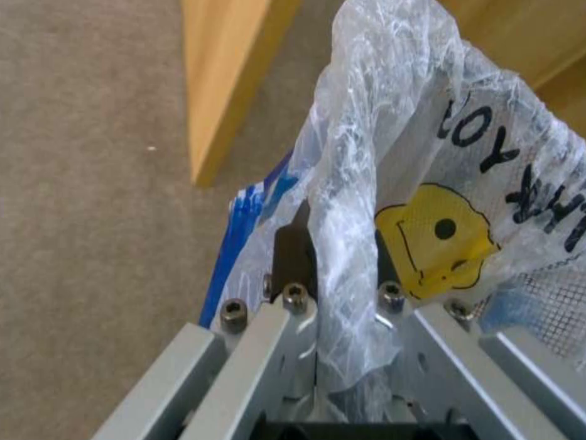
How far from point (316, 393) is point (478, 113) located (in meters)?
0.142

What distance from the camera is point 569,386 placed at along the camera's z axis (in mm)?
64

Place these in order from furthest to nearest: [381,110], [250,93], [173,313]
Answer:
[173,313] > [250,93] > [381,110]

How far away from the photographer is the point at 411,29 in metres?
0.141

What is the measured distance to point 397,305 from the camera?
9.5 centimetres

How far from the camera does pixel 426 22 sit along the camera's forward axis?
0.470ft

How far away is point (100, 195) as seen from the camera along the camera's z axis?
40.8cm

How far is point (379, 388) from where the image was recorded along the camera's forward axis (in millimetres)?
94

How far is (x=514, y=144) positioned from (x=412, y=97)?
74 millimetres

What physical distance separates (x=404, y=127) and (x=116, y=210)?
0.392 m

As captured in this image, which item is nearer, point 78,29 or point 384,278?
point 384,278

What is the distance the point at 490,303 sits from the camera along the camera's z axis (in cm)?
23.1

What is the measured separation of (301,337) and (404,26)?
0.117 metres

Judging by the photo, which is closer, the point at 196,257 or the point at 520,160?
the point at 520,160

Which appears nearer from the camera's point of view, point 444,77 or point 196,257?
point 444,77

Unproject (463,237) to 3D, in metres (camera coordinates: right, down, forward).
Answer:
(0.124, 0.010, 0.220)

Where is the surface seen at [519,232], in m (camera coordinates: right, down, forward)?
(0.151, 0.006, 0.202)

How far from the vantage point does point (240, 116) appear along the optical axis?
38.6cm

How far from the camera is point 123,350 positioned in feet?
1.227

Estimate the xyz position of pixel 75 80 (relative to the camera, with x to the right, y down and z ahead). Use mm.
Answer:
(-310, -149, 431)

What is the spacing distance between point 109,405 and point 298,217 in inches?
13.95

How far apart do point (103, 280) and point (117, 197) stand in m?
0.088

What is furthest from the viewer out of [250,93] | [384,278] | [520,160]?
[250,93]
